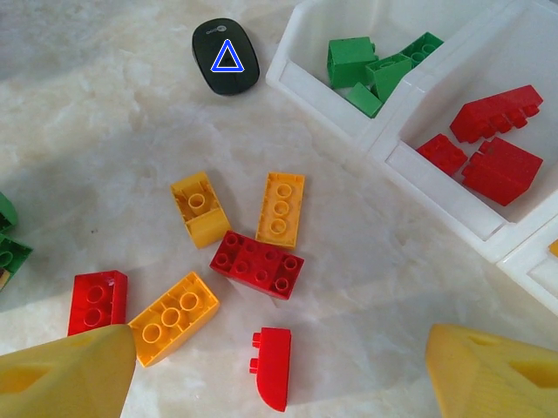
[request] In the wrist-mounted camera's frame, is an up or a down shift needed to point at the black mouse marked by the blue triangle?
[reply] up
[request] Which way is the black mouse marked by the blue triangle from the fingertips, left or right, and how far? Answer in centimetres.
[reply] left 5.0
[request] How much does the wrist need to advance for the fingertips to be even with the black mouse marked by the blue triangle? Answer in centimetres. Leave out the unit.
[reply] 29.7
